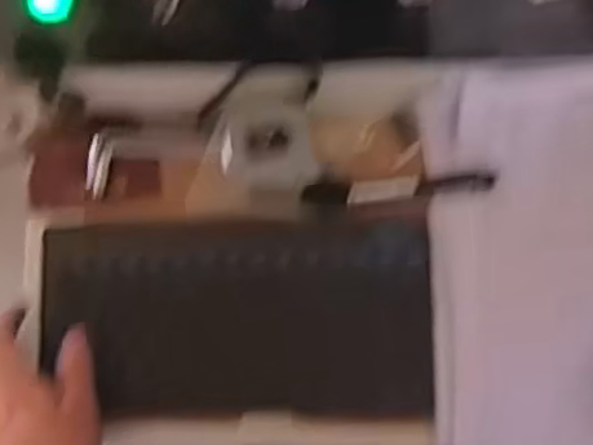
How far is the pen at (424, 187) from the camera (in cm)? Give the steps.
Edges: (302, 194), (495, 183)
True span parallel to the image plane ≈ 13.7 cm
Apparent span = √((495 − 302)² + (194 − 183)²) = 193 px
Focal length ≈ 830 px
Distance from the camera = focal length × true span / apparent span = 830 × 13.7 / 193 = 58.9 cm
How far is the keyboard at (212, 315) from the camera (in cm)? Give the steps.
Edges: (38, 312), (429, 310)
True span parallel to the image plane ≈ 28.2 cm
Apparent span = √((429 − 38)² + (312 − 310)²) = 391 px
Distance from the camera = focal length × true span / apparent span = 830 × 28.2 / 391 = 59.9 cm
